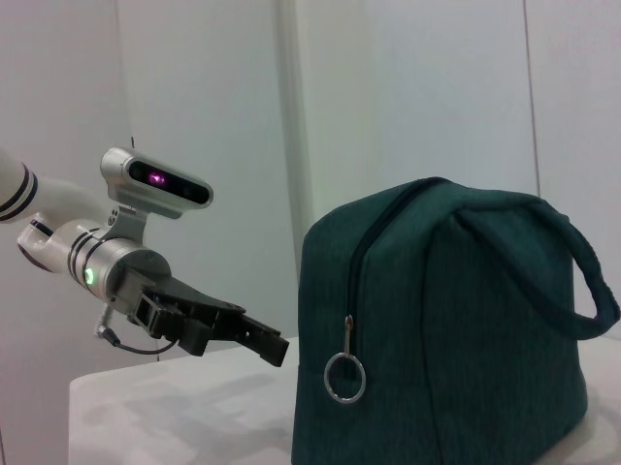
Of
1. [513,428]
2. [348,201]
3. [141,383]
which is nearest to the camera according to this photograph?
[513,428]

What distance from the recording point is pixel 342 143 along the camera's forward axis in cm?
117.9

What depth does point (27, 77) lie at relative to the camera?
1.28 meters

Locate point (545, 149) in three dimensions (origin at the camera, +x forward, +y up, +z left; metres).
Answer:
(0.725, 0.104, -0.280)

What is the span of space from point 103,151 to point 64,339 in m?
0.42

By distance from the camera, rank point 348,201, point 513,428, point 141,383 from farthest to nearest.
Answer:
point 348,201, point 141,383, point 513,428

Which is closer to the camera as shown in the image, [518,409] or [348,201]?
[518,409]

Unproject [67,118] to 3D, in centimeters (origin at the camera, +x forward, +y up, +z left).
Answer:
(130.6, 25.6, 55.0)

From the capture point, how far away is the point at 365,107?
1.08 metres

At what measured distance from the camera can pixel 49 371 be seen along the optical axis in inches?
50.53

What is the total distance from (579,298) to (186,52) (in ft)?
3.33

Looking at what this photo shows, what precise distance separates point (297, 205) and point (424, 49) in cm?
59.3

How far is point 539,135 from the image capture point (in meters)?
0.73

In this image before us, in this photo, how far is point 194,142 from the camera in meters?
1.37

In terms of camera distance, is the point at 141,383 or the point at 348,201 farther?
the point at 348,201

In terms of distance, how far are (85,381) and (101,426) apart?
0.510ft

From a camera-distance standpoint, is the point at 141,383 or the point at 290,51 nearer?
the point at 141,383

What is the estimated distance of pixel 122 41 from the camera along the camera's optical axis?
1.33 m

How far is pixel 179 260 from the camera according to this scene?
1.37m

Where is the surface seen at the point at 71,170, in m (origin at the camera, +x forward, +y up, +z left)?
(1.313, 0.143, 0.545)

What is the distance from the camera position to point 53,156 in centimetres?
129.9

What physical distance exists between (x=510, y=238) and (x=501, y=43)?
1.550 ft

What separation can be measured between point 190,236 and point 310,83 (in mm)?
449
